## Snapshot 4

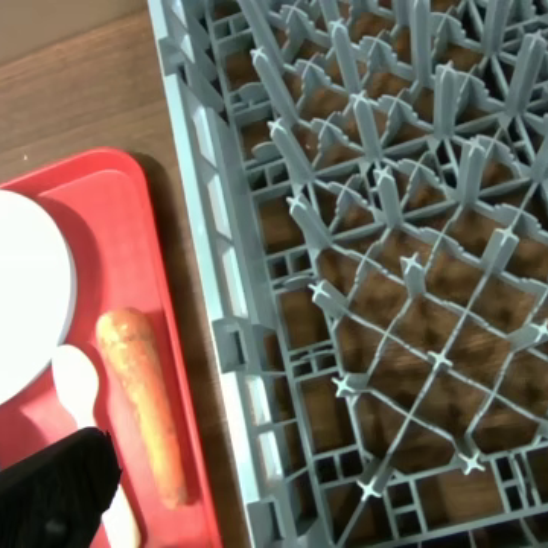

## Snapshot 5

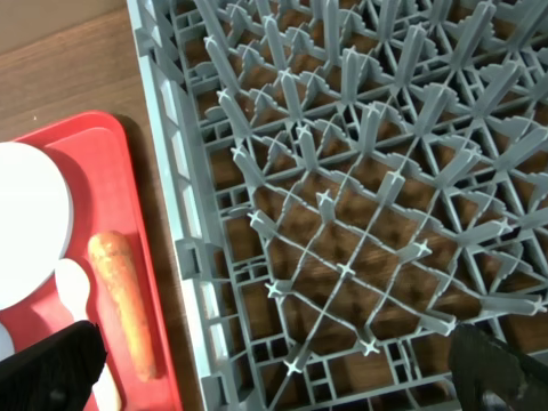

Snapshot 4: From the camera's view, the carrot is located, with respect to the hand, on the left.
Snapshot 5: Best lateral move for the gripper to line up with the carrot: left.
